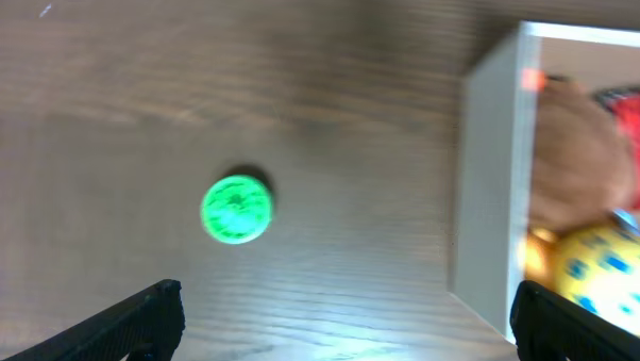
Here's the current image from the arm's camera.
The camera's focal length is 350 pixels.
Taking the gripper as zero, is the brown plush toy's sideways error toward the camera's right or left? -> right
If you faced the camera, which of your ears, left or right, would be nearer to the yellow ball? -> left
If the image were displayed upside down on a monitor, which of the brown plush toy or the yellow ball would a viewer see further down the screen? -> the brown plush toy
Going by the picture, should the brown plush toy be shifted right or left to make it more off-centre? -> right
